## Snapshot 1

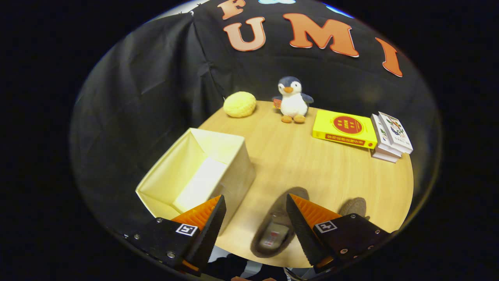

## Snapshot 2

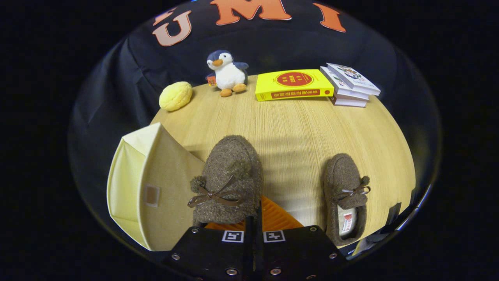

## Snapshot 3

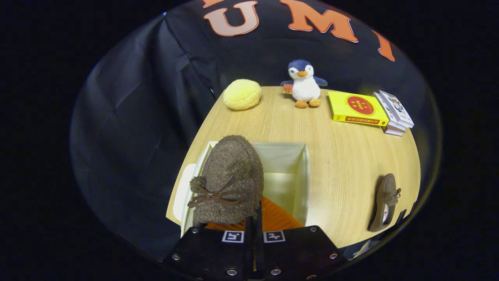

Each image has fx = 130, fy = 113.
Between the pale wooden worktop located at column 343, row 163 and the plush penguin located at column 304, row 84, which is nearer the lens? The pale wooden worktop.
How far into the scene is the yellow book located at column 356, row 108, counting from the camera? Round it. Around 36 cm.
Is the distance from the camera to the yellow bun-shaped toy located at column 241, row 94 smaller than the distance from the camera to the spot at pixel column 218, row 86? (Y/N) Y.
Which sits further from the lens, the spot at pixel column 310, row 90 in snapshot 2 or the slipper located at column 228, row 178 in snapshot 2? The spot at pixel column 310, row 90 in snapshot 2.
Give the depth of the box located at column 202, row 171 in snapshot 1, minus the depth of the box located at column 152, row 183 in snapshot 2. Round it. 27 cm.
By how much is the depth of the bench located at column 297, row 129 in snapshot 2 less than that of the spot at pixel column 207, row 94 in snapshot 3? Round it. 56 cm.
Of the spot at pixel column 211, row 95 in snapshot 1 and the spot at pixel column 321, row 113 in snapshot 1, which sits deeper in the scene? The spot at pixel column 211, row 95 in snapshot 1.
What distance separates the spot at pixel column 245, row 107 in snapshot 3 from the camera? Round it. Around 51 cm.
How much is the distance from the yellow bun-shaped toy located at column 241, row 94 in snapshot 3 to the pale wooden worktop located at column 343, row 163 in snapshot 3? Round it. Around 46 cm.
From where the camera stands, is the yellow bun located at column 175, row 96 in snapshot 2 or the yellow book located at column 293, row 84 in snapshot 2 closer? The yellow book.
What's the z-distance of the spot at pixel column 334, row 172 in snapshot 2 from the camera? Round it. Around 20 cm.
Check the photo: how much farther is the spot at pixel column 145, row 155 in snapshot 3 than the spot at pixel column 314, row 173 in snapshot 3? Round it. Around 22 cm.
